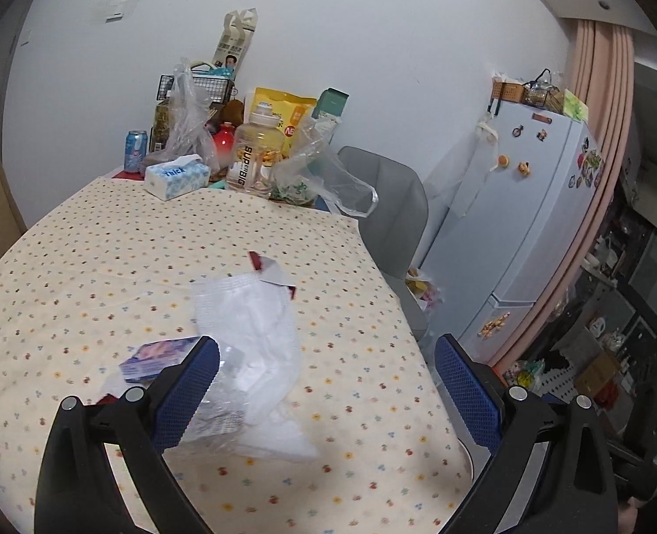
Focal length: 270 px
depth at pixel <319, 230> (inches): 23
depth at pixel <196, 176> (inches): 21
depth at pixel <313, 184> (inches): 21
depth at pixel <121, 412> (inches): 2
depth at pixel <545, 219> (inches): 31
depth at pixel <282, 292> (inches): 10
